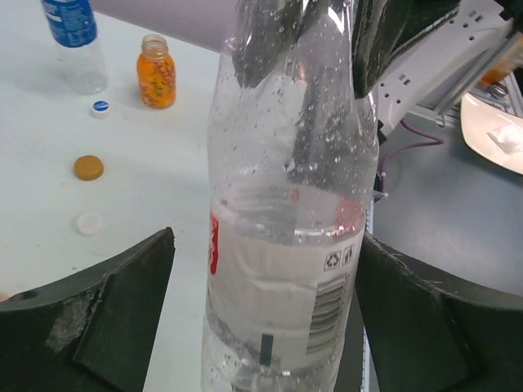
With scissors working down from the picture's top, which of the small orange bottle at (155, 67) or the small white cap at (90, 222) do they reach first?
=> the small orange bottle
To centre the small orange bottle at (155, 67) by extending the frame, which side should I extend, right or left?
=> left
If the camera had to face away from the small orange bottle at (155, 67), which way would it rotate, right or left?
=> right
